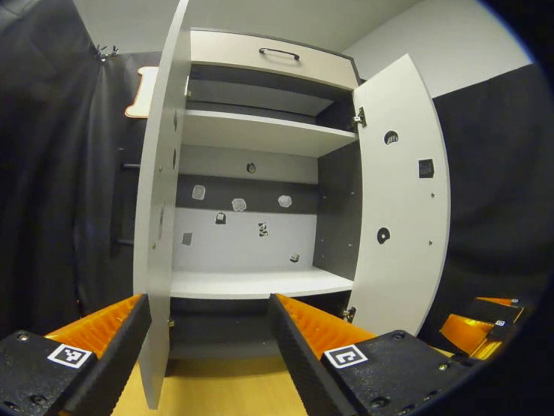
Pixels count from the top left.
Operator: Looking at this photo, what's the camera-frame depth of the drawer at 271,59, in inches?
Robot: 17.9 inches
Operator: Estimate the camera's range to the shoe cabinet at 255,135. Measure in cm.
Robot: 59.7 centimeters
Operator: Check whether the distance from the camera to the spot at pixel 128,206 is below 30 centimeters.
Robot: no
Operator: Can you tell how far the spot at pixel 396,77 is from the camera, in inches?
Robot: 16.9 inches
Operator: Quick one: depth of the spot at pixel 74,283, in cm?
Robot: 64.2 centimeters
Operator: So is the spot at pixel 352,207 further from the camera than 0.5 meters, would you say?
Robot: yes
